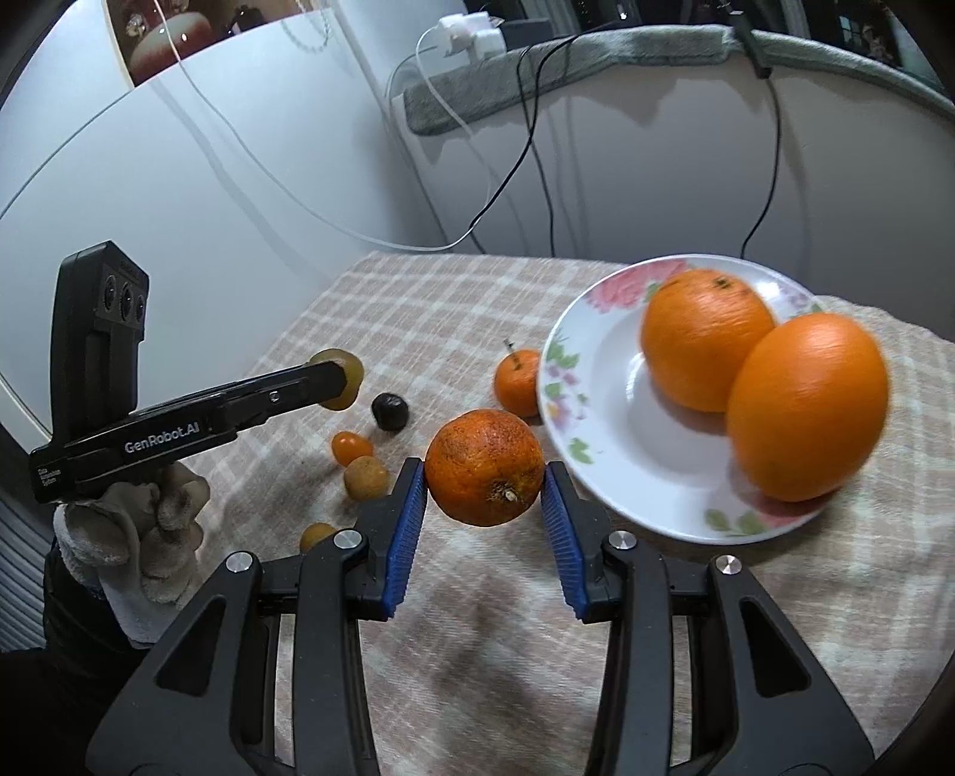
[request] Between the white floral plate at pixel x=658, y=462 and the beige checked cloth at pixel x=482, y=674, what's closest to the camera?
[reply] the beige checked cloth
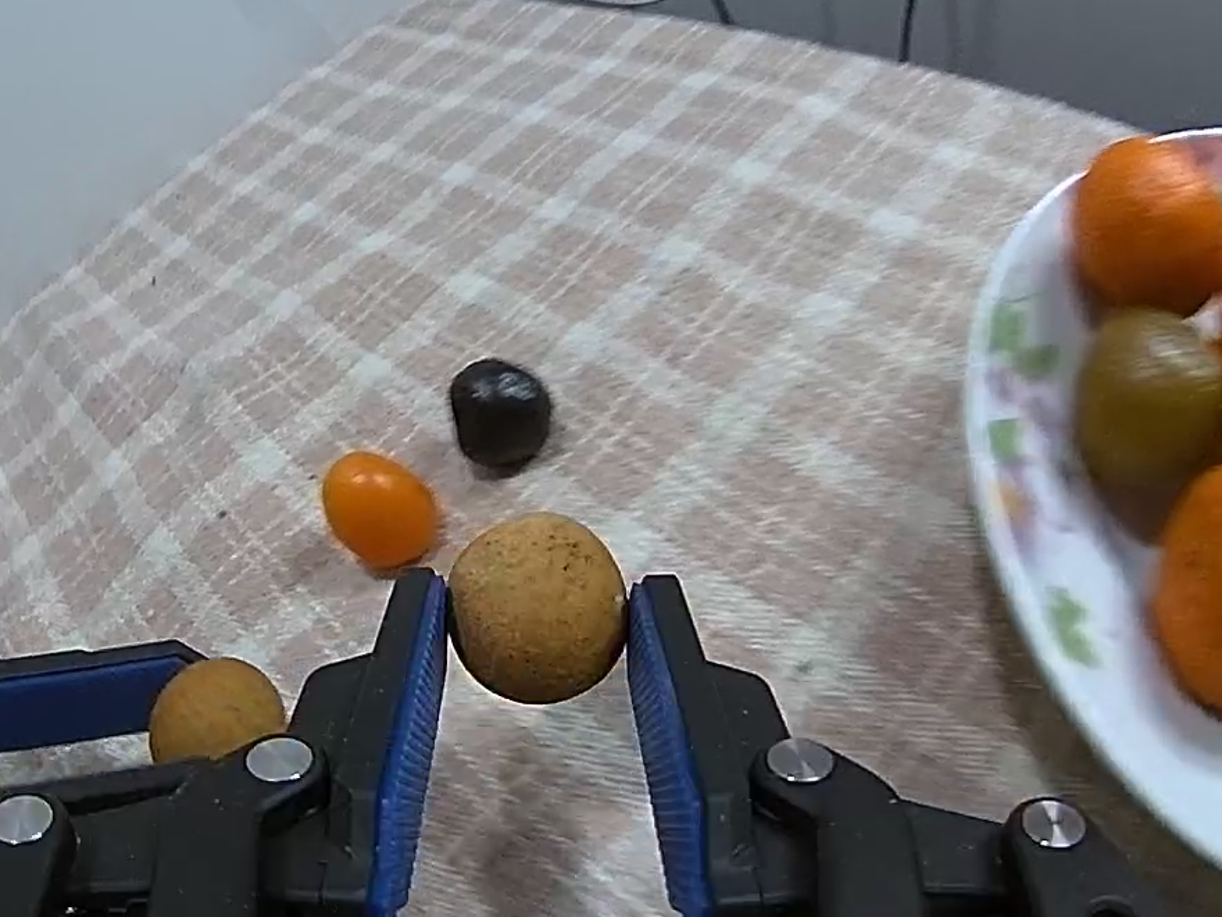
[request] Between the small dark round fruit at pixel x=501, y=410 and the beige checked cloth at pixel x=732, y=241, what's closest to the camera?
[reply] the small dark round fruit
